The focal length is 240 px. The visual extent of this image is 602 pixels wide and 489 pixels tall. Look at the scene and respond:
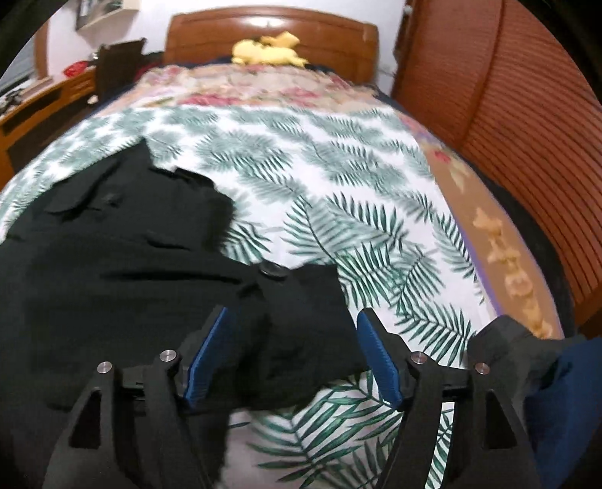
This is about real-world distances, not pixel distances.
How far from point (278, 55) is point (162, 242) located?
55.02 inches

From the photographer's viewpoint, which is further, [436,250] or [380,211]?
[380,211]

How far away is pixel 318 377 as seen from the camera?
0.507ft

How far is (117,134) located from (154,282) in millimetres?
533

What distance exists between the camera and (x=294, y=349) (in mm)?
161

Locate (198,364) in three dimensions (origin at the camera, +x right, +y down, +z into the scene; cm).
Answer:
(-3.6, 4.2, 6.9)

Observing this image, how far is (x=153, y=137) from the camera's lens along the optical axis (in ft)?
1.348

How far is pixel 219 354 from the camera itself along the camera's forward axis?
0.090 meters

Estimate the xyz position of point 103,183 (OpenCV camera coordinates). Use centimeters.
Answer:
(-31.5, -10.1, 26.8)

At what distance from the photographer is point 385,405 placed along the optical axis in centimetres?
15.0

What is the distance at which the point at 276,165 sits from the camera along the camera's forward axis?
1.205 feet

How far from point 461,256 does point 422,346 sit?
0.158m

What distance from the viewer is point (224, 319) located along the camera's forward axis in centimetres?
10.0

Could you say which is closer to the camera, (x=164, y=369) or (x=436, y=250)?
(x=164, y=369)

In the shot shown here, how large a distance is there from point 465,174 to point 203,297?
508mm

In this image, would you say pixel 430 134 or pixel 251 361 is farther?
pixel 430 134

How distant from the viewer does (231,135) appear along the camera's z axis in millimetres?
438
